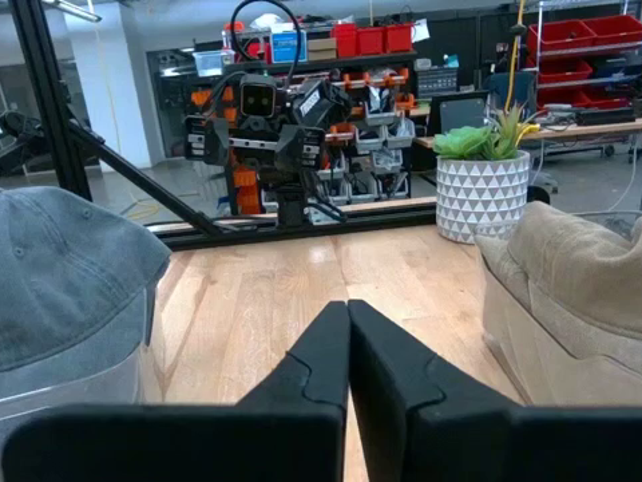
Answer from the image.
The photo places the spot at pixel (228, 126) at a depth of 55 centimeters.
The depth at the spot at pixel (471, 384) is 6 centimeters.
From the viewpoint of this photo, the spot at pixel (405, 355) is 7 centimeters away.
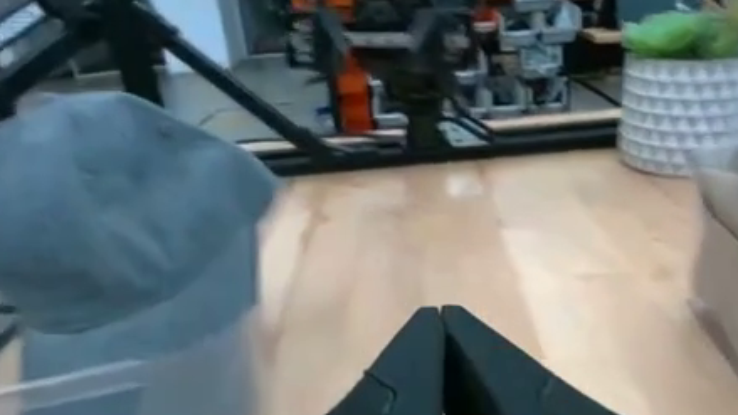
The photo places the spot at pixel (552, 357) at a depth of 34 centimeters.
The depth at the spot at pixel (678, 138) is 57 centimeters.
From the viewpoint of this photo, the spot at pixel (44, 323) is 29 centimeters away.
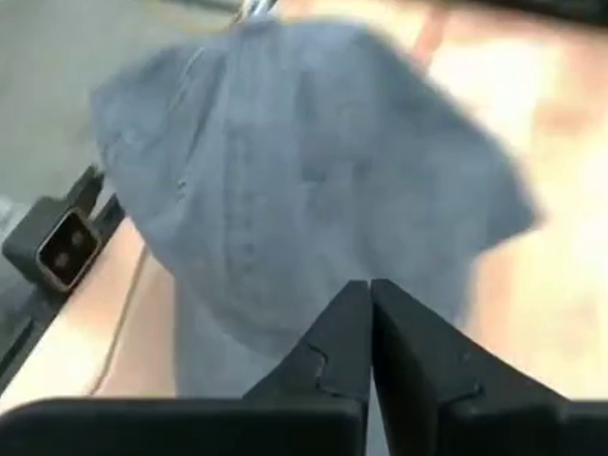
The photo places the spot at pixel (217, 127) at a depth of 16 centimeters.
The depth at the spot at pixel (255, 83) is 16 centimeters.
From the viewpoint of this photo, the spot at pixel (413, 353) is 7 centimeters away.
